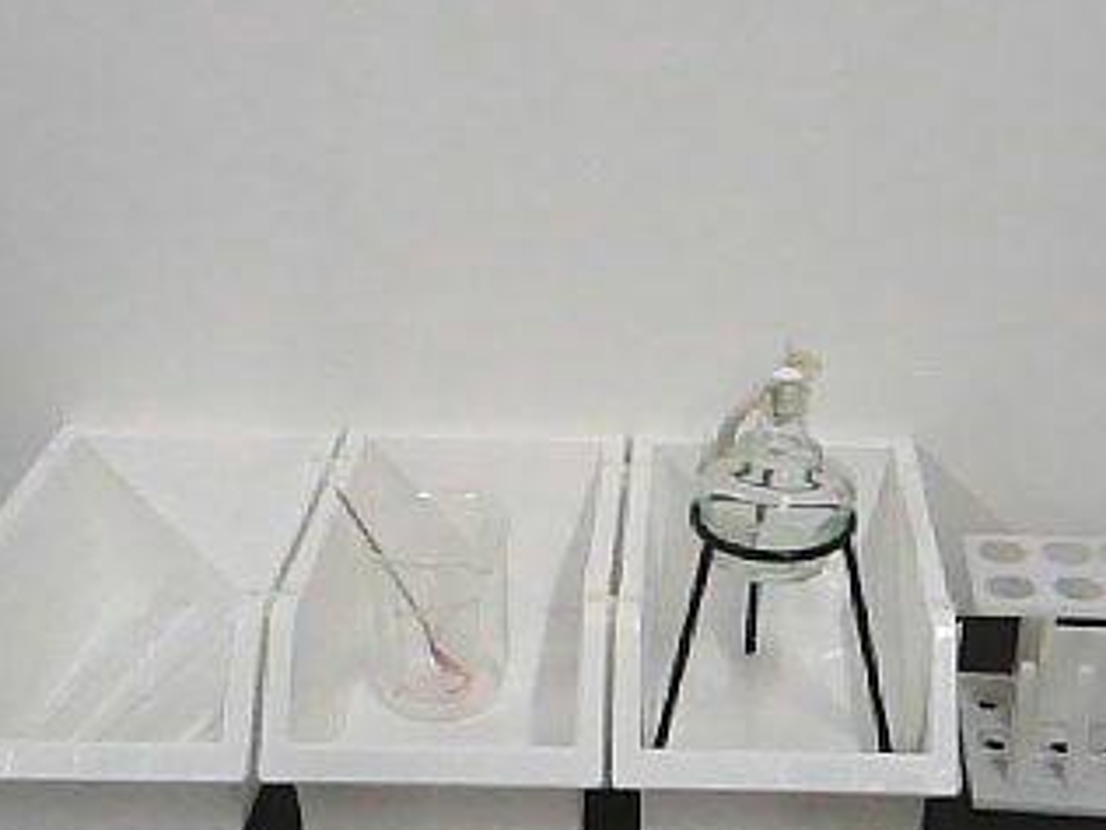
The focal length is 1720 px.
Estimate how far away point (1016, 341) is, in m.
0.91
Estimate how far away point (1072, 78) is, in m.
0.86
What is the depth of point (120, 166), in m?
0.90
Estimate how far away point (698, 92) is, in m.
0.87
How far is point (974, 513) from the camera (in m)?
0.96
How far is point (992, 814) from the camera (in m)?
0.83
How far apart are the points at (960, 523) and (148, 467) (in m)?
0.45
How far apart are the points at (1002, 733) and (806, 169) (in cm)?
30.3
